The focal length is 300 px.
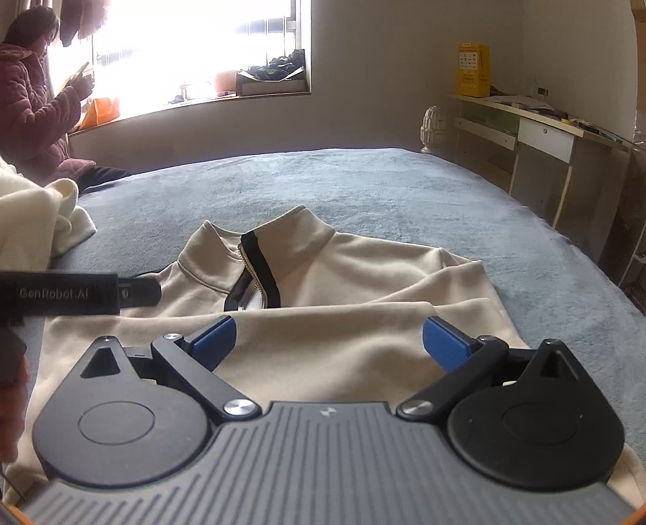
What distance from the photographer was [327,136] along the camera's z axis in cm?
138.5

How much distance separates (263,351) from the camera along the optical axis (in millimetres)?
216

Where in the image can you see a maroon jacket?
(32, 108)

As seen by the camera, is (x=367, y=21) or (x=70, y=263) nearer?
(x=70, y=263)

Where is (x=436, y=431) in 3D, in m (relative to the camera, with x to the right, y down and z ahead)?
(0.021, 0.036, 0.048)

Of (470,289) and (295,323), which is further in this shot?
(470,289)

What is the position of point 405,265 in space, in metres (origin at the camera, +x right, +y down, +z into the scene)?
(0.082, 0.017, 0.312)

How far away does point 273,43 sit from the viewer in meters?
1.702

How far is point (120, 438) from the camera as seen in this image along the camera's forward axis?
3.9 centimetres

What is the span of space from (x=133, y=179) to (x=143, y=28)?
181.8 centimetres

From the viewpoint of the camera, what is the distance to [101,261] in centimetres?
34.6

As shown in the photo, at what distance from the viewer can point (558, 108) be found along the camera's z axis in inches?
39.92

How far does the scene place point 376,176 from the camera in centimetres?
59.1

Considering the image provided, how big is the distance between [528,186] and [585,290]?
3.082 ft

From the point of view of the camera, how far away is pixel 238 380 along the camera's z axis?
0.197 meters

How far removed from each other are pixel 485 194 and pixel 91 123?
1859 millimetres

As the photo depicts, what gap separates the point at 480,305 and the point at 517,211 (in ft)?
1.263

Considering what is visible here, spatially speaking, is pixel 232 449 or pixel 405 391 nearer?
pixel 232 449
